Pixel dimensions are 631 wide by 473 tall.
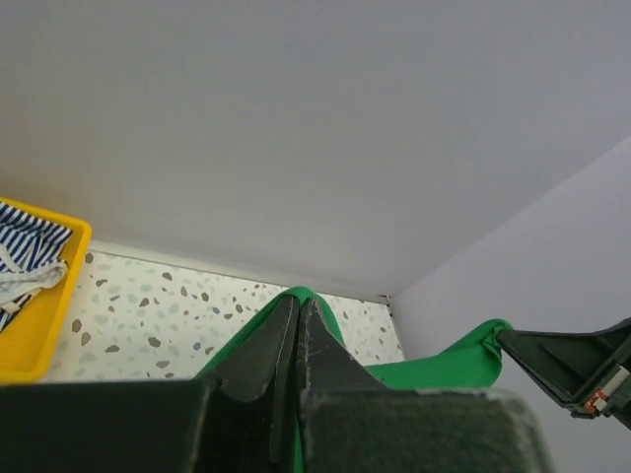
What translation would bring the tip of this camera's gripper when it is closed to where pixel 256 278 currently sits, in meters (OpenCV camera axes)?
(-0.130, 0.058, 0.673)

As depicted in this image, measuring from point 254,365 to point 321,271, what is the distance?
0.823m

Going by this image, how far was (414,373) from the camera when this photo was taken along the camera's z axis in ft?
1.162

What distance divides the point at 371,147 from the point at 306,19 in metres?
0.231

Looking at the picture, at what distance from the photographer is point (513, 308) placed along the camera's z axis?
2.744ft

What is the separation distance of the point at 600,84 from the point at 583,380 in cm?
50.2

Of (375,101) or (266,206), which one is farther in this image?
(266,206)

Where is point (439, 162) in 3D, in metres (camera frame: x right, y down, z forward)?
(0.207, -0.137, 0.676)

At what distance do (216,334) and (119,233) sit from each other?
24.2cm

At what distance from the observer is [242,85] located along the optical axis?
0.484 meters

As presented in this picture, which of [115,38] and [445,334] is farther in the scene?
[445,334]

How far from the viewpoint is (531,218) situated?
2.775 ft

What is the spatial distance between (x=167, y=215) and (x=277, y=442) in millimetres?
636

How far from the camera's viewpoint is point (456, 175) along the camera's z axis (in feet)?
2.354

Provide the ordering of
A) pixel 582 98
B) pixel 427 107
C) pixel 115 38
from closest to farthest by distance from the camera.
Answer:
pixel 115 38, pixel 427 107, pixel 582 98

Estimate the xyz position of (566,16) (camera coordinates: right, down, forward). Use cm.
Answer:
(31.9, -29.2, 49.6)

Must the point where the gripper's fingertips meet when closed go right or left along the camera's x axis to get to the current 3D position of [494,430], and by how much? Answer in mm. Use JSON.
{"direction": "right", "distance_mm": 22}

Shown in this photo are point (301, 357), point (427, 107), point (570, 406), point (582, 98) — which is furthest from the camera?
point (582, 98)

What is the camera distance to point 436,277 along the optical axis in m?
1.013

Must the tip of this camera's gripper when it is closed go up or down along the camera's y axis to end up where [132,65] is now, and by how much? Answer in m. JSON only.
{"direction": "up", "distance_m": 0.225}

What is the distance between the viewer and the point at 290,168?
616 mm

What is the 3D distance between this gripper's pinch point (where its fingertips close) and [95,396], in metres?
0.117

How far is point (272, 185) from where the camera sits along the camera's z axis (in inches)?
25.17

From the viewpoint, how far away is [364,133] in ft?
1.933

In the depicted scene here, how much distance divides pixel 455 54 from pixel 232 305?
0.565 metres

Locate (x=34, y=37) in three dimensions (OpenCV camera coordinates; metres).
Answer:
(-0.299, -0.210, 0.396)

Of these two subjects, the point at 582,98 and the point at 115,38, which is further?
the point at 582,98
